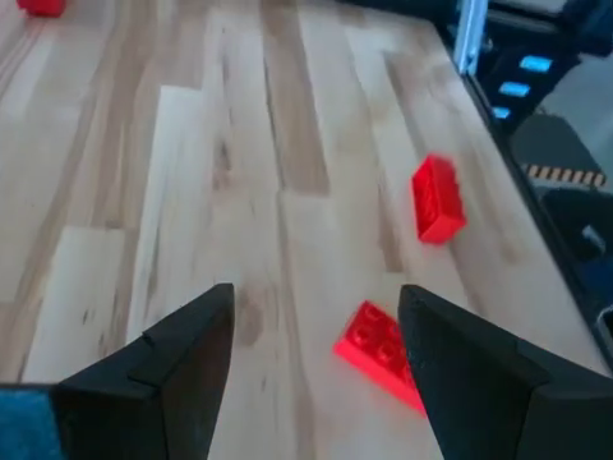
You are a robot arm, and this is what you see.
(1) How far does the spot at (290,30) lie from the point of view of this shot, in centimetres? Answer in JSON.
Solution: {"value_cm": 42.8}
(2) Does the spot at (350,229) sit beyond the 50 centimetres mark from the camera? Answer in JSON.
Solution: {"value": false}
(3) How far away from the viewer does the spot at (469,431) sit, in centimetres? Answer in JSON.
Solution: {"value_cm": 7.8}
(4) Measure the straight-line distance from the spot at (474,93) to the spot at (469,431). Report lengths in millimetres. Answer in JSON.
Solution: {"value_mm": 445}
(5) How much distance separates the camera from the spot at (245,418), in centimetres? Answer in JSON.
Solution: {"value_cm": 20.6}
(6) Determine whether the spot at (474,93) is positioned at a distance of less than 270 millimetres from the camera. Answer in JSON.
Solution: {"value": false}
